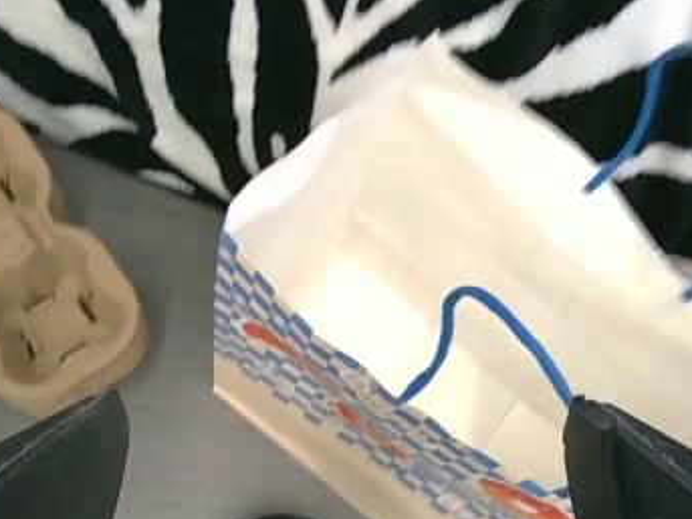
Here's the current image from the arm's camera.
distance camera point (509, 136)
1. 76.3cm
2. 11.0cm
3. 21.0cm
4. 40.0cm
4.
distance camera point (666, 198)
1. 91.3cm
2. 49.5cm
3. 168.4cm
2.
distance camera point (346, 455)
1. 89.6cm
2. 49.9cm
2.
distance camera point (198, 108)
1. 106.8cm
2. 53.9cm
2.
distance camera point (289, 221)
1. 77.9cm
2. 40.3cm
2.
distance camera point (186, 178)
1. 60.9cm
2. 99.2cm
1.
